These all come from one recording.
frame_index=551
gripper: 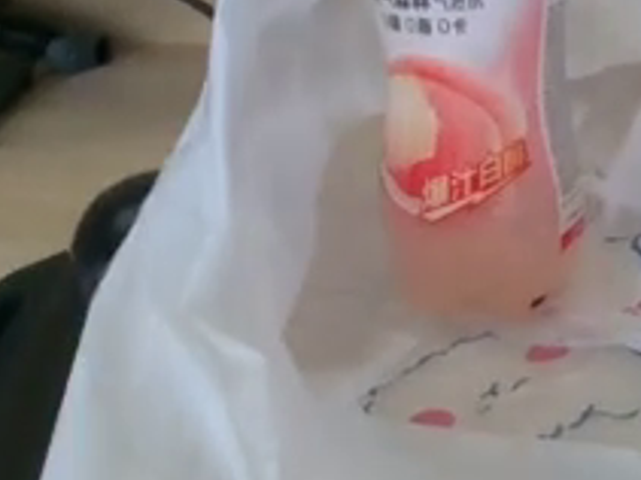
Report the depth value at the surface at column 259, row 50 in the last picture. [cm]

31.5

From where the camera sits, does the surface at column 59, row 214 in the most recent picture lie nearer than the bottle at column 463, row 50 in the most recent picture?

No.

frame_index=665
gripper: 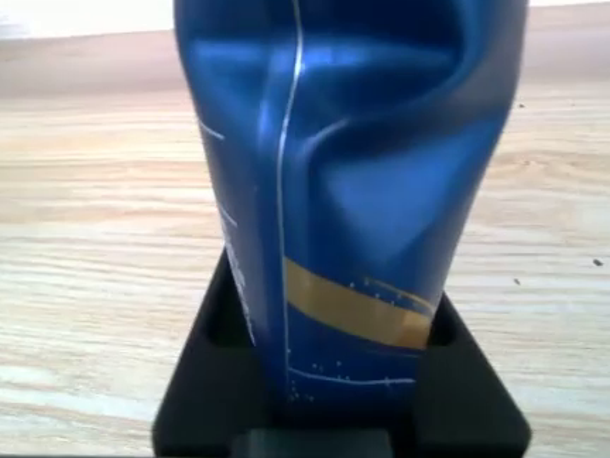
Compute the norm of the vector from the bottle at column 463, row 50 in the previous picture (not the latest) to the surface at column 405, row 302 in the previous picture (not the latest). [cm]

8.7

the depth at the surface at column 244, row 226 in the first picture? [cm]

26.0

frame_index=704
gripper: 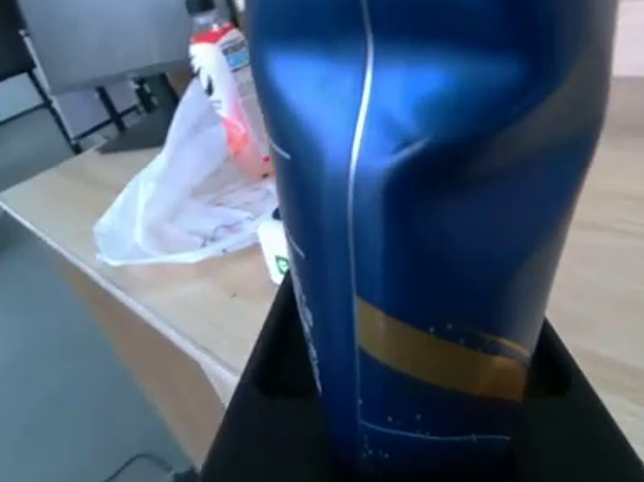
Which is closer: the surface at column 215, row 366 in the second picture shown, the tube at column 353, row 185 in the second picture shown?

tube at column 353, row 185 in the second picture shown

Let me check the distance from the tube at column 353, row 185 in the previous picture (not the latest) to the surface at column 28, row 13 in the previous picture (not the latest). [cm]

54.1

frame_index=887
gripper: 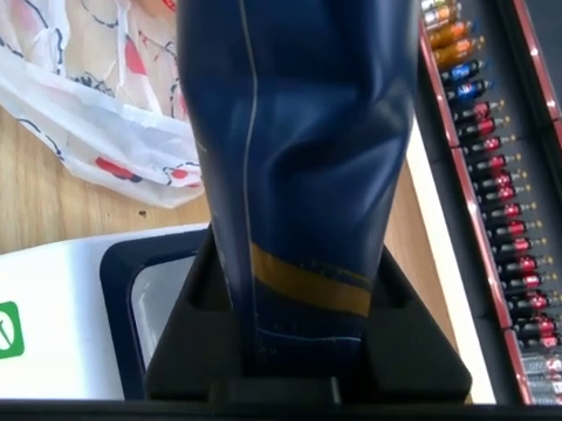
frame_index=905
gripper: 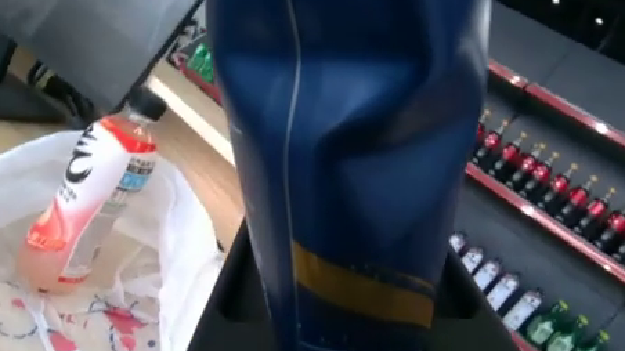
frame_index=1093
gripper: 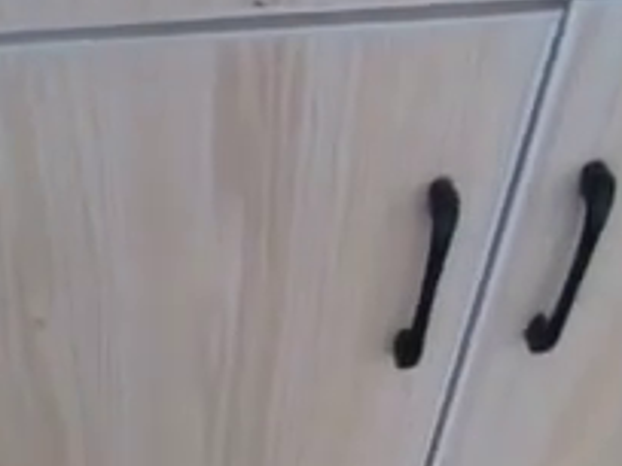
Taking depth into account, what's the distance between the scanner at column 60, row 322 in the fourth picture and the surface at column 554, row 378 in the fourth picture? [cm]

218.3

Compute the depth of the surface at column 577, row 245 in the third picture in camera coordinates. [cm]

37.1

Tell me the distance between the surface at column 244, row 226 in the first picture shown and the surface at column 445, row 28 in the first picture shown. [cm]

8.2

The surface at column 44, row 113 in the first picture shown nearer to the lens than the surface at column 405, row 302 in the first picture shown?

No.

